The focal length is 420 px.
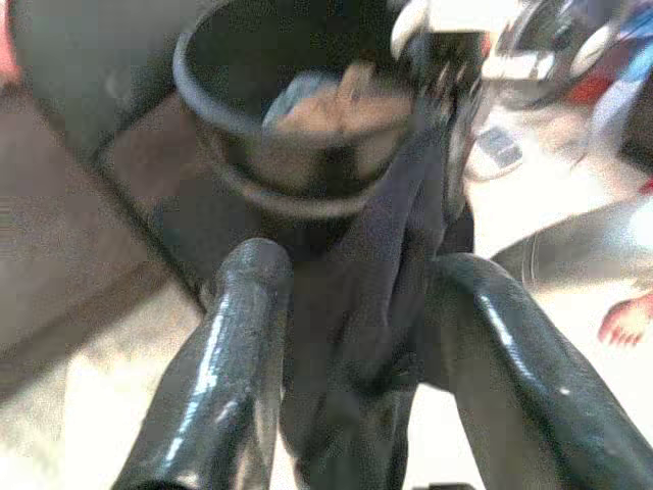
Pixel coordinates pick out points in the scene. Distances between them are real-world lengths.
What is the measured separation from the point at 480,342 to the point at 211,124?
34.7cm

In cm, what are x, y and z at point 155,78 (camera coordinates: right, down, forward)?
(-20.8, -19.6, 49.1)

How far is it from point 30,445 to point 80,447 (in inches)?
3.75

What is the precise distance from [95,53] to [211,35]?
12.7cm

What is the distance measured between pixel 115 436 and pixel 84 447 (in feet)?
0.19

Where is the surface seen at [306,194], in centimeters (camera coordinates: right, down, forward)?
(-2.4, -4.7, 38.9)

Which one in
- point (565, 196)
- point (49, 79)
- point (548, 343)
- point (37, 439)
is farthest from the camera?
point (565, 196)

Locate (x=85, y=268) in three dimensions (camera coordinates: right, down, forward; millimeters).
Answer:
(-379, 37, 639)

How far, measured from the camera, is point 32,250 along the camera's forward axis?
57.3 cm

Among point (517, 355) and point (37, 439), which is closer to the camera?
point (517, 355)

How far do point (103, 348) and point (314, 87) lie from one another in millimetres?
715

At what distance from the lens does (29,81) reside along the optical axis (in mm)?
409

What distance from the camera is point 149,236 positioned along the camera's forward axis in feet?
1.72

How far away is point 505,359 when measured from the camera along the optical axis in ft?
0.21

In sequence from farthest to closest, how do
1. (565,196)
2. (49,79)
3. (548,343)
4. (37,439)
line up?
(565,196), (37,439), (49,79), (548,343)

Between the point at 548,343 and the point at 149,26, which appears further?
the point at 149,26

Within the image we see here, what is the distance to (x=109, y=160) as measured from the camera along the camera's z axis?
0.48 metres

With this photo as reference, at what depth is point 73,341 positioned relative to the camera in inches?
30.97

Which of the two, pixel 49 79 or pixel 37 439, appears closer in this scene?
pixel 49 79

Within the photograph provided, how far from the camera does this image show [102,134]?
1.515 ft

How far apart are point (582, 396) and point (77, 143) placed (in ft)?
1.68

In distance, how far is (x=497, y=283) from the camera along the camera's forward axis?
0.250ft

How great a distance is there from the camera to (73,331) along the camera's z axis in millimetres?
751
